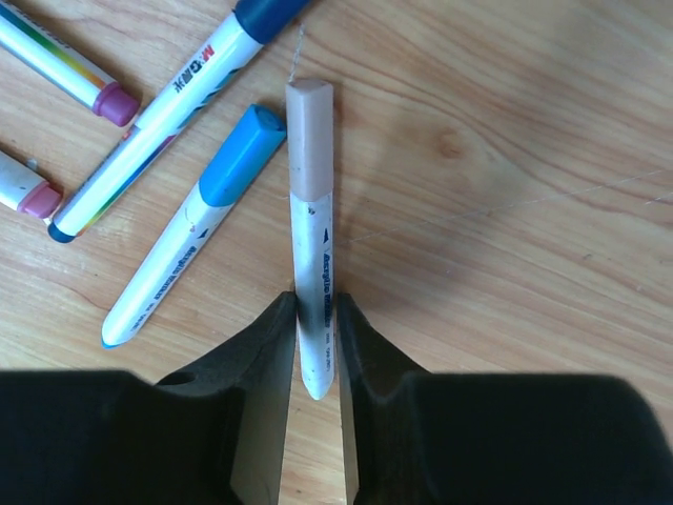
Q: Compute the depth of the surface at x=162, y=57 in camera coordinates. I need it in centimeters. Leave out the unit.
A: 10.9
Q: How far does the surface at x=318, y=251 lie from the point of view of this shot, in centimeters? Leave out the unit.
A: 12.8
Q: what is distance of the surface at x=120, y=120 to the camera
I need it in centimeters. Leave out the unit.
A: 11.2
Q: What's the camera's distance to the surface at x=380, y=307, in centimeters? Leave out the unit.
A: 15.0
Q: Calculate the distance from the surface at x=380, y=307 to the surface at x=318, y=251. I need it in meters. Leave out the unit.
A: 0.037
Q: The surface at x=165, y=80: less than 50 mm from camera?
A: No
